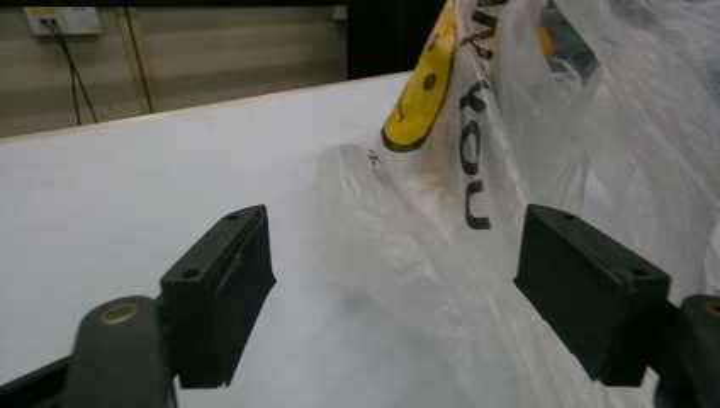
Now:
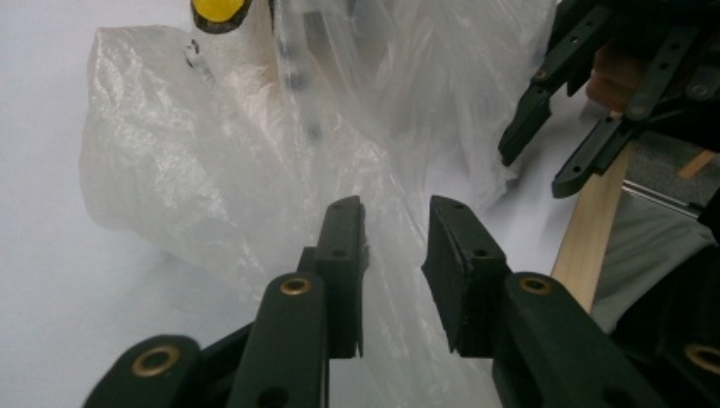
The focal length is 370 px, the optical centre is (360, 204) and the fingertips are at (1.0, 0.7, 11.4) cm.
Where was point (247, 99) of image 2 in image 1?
[422, 199]
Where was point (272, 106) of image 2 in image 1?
[443, 205]
